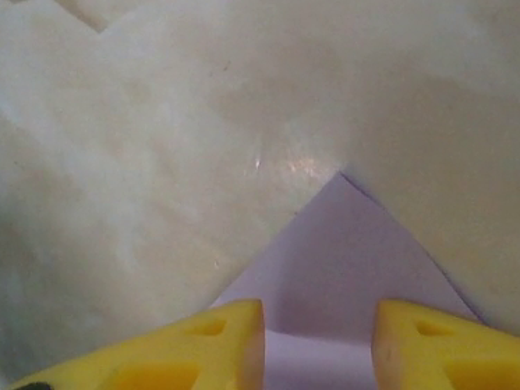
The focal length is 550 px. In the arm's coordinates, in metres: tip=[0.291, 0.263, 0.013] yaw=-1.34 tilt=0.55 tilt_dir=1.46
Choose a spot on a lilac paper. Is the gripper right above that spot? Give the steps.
Lilac paper: at (342, 256)
Spot straight below the gripper: (333, 318)
Gap right in the image: about 0.001 m
Gap up in the image: about 0.012 m
Image right, in the arm's axes = (cos(yaw), sin(yaw)) = (cos(-1.34), sin(-1.34)) = (0.229, -0.973)
Image up, in the arm's axes = (-sin(yaw), cos(yaw)) = (0.973, 0.229)
Move = gap right * image right + gap up * image up = 0.001 * (0.229, -0.973) + 0.012 * (0.973, 0.229) = (0.012, 0.002) m
New position = tip + move = (0.291, 0.263) + (0.012, 0.002) = (0.303, 0.265) m
Distance to move = sqrt(0.012^2 + 0.002^2) = 0.012 m
Lined up (within 0.02 m)? 0.012 < 0.02, so yes
